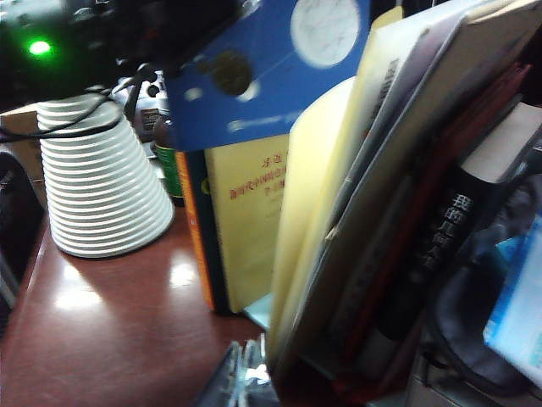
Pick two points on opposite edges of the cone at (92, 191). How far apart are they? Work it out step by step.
Real span: about 15.0 cm
Endpoints: (49, 214), (149, 161)
Span in the image = sqrt((149 - 49)^2 + (214 - 161)^2) = 113 px
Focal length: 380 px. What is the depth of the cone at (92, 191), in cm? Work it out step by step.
Distance = focal length * real span / span in the image = 380 * 15.0 / 113 = 50.4 cm
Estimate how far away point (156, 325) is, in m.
0.43
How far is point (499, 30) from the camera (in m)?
0.15
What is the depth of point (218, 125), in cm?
30.0
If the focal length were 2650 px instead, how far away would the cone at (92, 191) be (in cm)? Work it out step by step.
Distance = focal length * real span / span in the image = 2650 * 15.0 / 113 = 351.8 cm
